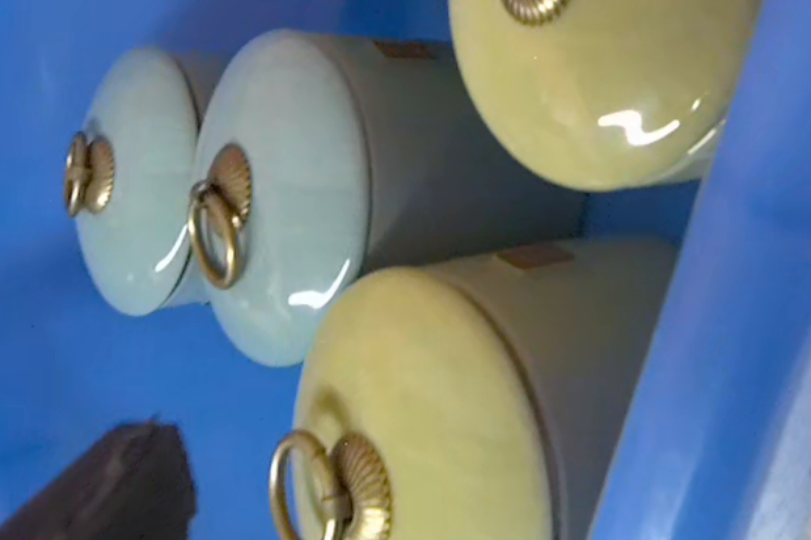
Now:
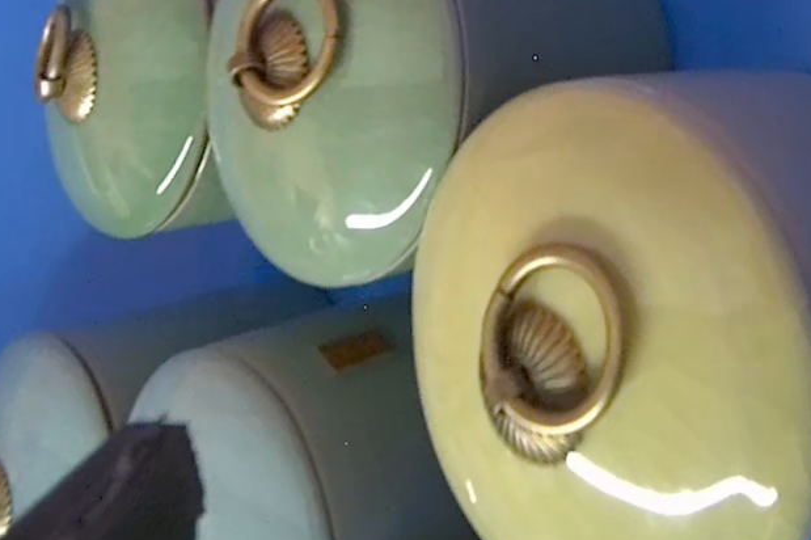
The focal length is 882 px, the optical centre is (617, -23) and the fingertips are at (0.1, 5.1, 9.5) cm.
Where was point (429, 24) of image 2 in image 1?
out of view
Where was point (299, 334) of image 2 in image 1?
[358, 36]
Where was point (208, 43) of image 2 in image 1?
out of view
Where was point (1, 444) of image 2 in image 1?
[111, 127]
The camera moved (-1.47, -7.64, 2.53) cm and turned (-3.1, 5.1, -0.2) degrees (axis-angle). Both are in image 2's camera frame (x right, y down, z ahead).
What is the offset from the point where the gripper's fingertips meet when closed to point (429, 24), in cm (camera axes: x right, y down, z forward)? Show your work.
Same point in image 1: out of view, so can't triangulate
Depth by eye ~ 15.8 cm
Right of the camera = (x - centre x) * depth / focal length = (429 - 617) * 15.8 / 882 = -3.4 cm
Down from the camera = (y - centre y) * depth / focal length = (24 - (-23)) * 15.8 / 882 = 0.8 cm
Offset = (right, down, depth) - fingertips = (-3.4, 0.8, 15.8) - (0.1, 5.1, 9.5) = (-3.5, -4.3, 6.3) cm
Between the fingers? no
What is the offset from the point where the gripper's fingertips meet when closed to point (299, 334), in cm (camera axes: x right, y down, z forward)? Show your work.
Same point in image 1: (358, 36)
Lens distortion: small
With the camera's turn undone = (358, 36) rotated by (3.1, -5.1, 0.2) degrees = (271, -12)
Disparity in y = -12 - 334 = -346 px
Pixels from centre = -12 - (-23) = 11 px
Depth = (focal length * move down - pixels from centre * move ahead) / disparity = (882 * (-7.64) - 11 * 2.53) / (-346) = (-6738.48 - 27.83) / (-346) = -6766.31 / (-346) = 19.6 cm
Right of the camera ~ -7.1 cm
Down from the camera ~ 7.4 cm
Offset = (right, down, depth) - fingertips = (-7.1, 7.4, 19.6) - (0.1, 5.1, 9.5) = (-7.2, 2.3, 10.1) cm
Between the fingers? no
